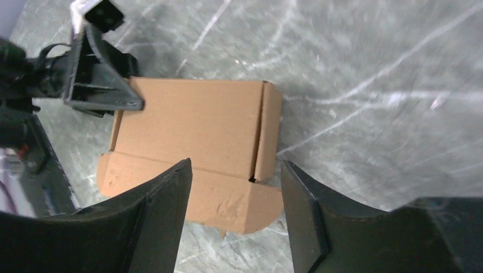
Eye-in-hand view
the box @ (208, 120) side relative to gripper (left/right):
left
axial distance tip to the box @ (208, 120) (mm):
84
